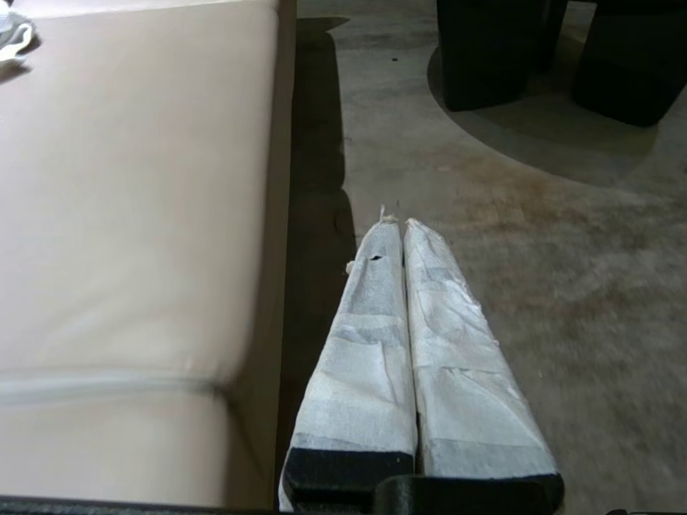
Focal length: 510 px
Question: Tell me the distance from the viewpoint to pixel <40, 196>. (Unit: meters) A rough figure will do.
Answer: 0.50 meters

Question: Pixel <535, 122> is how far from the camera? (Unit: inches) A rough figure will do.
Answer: 53 inches

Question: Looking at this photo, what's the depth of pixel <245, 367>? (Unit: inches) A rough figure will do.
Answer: 16 inches

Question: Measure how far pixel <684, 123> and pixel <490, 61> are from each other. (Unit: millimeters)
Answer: 546 millimeters

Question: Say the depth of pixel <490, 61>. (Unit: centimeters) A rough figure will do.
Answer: 127 centimeters

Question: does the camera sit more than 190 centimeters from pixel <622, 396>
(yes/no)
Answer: No

